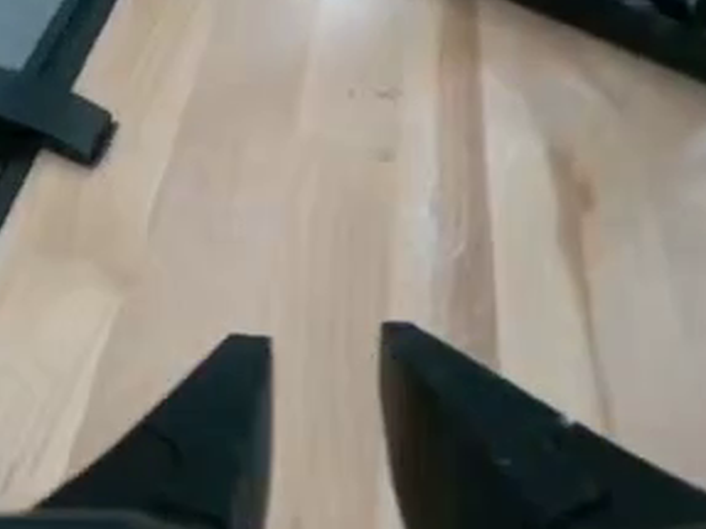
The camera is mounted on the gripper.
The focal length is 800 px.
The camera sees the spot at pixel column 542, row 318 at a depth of 33.2 centimeters.
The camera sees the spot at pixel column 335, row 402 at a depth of 26.7 centimeters.
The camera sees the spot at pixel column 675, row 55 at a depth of 50.7 centimeters.
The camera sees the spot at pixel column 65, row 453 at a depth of 21.8 centimeters.
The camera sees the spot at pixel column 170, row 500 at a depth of 6.1 centimeters.
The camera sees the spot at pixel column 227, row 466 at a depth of 6.6 centimeters.
